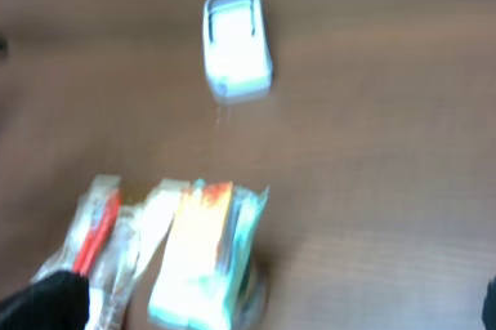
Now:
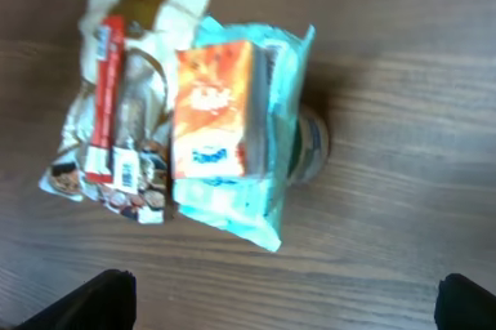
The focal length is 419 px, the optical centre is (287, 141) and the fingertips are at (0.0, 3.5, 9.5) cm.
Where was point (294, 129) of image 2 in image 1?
[247, 262]
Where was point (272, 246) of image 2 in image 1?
out of view
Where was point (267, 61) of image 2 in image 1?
[237, 207]
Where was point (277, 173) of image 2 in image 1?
[234, 280]
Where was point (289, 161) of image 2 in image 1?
[241, 281]
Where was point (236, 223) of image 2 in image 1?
[196, 320]
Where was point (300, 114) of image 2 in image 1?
[251, 257]
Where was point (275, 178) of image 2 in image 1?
[232, 282]
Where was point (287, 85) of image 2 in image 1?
[247, 225]
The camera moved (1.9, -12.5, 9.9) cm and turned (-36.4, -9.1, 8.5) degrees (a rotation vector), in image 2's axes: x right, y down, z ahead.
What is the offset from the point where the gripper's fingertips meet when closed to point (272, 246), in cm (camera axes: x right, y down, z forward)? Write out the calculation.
Same point in image 1: out of view, so can't triangulate
Depth ≈ 24.5 cm
Right of the camera = (x - centre x) × depth / focal length = (272 - 287) × 24.5 / 419 = -0.9 cm
Down from the camera = (y - centre y) × depth / focal length = (246 - 141) × 24.5 / 419 = 6.1 cm
From the fingertips = (right, down, depth) - fingertips = (-0.9, 6.1, 24.5) - (0.0, 3.5, 9.5) = (-0.9, 2.6, 15.0) cm
Is that point where the fingertips would close? no
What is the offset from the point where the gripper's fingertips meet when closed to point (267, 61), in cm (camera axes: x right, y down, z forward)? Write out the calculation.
Same point in image 1: (237, 207)
Lens distortion: small
Without the rotation = (237, 207) rotated by (36.4, 9.1, -8.5) degrees = (294, -73)
Parallax in y = -73 - 61 = -134 px
Pixels from centre = -73 - 141 = -214 px
Depth = (focal length × move down - pixels from centre × move ahead) / parallax = (419 × (-12.5) - (-214) × 9.9) / (-134) = (-5237.5 - (-2118.6)) / (-134) = -3118.9 / (-134) = 23.3 cm
Right of the camera = (x - centre x) × depth / focal length = (267 - 287) × 23.3 / 419 = -1.1 cm
Down from the camera = (y - centre y) × depth / focal length = (61 - 141) × 23.3 / 419 = -4.4 cm
From the fingertips = (right, down, depth) - fingertips = (-1.1, -4.4, 23.3) - (0.0, 3.5, 9.5) = (-1.1, -7.9, 13.8) cm
Is that point where the fingertips would close? no
